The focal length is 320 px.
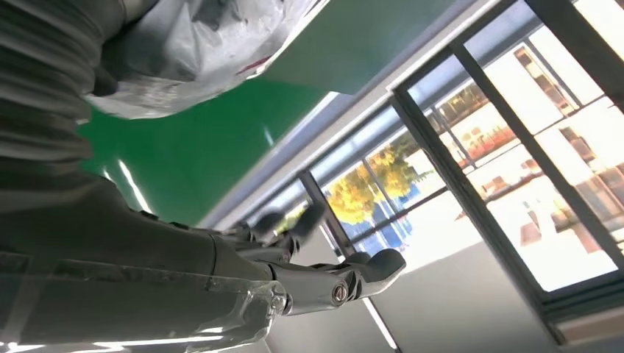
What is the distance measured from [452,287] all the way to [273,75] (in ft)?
10.150

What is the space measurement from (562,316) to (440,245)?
3.593ft

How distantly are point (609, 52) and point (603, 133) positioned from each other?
586 mm

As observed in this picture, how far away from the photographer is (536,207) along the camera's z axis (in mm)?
2719

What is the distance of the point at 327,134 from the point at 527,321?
2.492 meters

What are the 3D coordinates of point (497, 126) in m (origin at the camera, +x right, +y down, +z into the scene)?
(1.643, -0.471, 2.789)

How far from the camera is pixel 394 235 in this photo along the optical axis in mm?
3459

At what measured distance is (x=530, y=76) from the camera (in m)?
2.590

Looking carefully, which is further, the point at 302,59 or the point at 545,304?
the point at 545,304

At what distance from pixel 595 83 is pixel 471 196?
123.5cm

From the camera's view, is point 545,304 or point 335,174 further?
point 335,174

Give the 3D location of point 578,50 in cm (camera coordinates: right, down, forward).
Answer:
(196.6, -95.7, 231.4)

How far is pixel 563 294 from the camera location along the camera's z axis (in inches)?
104.46

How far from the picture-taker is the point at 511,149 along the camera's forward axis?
2.753 metres

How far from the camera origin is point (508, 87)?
2687 mm

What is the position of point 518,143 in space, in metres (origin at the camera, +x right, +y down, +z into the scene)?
(1.787, -0.319, 2.716)

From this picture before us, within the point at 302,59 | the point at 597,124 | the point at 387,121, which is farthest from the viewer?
the point at 387,121

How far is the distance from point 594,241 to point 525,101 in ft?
4.148

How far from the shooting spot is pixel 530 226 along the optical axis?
9.065 ft

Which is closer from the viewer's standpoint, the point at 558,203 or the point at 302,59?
the point at 302,59

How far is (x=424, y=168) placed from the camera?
321.4 cm

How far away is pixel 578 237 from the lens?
259.7cm

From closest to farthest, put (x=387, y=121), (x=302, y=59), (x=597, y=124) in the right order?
(x=302, y=59)
(x=597, y=124)
(x=387, y=121)
